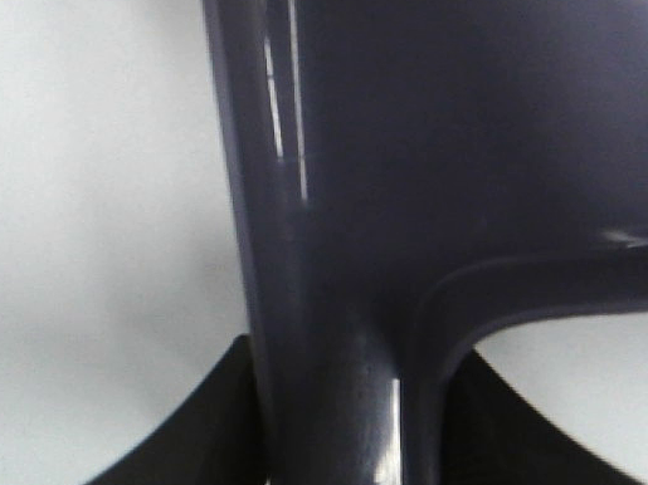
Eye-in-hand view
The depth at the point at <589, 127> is 5 in.
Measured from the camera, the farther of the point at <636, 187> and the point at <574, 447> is the point at <636, 187>.
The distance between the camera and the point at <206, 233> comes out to 5 in.
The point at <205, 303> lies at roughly 6 in from the camera.
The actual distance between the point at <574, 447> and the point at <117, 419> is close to 4 in.
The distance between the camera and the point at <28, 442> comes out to 6 in.
